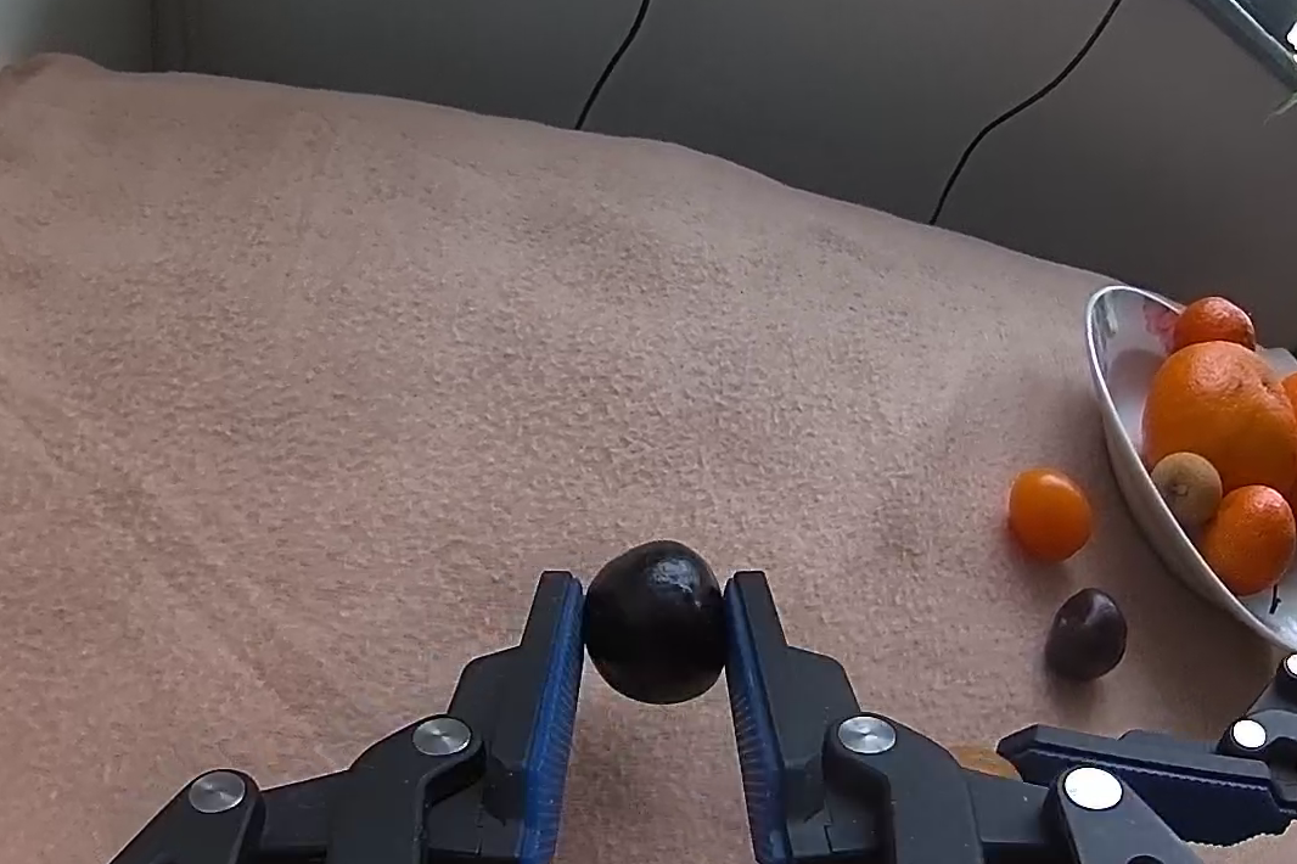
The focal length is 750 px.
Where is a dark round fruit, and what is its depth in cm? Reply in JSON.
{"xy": [655, 622], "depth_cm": 11.1}
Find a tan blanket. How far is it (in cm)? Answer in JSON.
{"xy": [302, 385], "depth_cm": 15.8}
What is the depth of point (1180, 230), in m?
0.520
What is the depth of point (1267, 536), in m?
0.175
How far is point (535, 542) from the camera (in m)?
0.155
